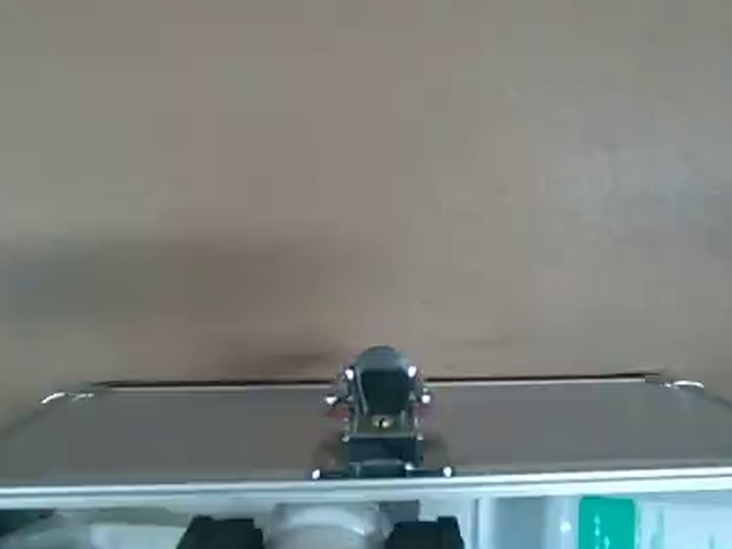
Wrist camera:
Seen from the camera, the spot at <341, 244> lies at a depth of 28 cm.
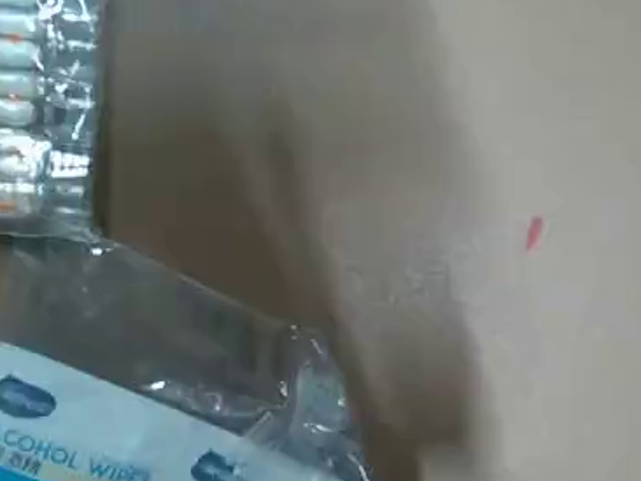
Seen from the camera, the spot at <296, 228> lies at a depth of 15 cm.
